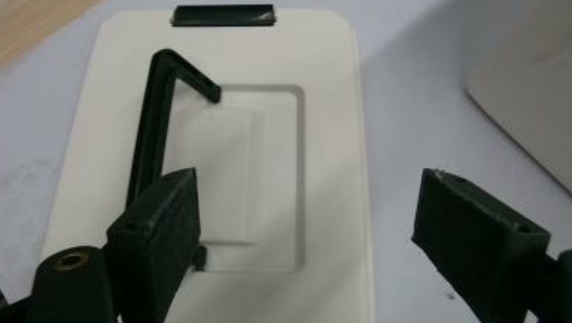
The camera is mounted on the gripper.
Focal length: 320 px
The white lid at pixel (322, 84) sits 20 centimetres from the camera.
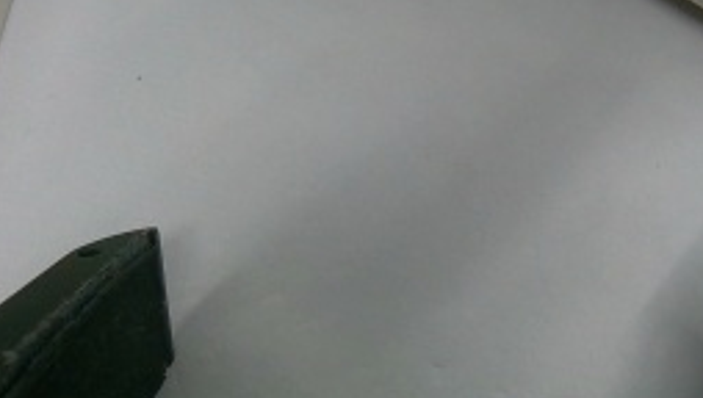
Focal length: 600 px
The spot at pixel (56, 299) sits 7 centimetres from the camera.
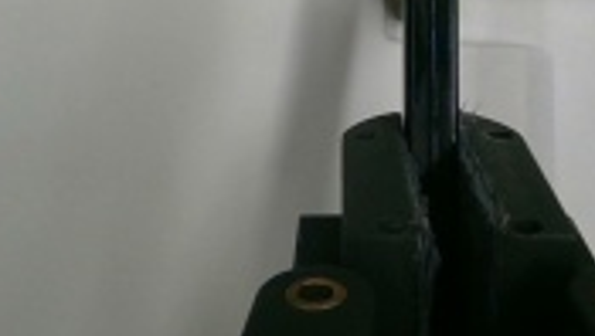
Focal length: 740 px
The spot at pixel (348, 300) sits 7 centimetres from the camera.
